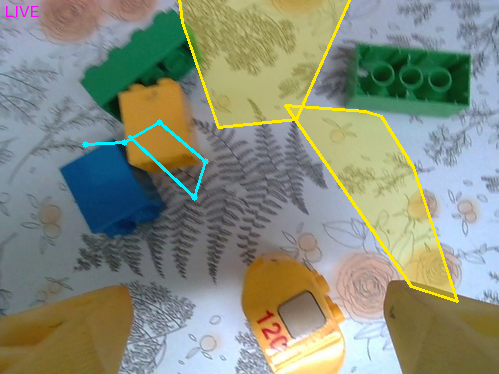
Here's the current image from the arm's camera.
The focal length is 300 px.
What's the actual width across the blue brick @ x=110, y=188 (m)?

0.037

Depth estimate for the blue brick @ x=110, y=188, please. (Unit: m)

0.152

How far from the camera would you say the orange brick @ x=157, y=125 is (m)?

0.155

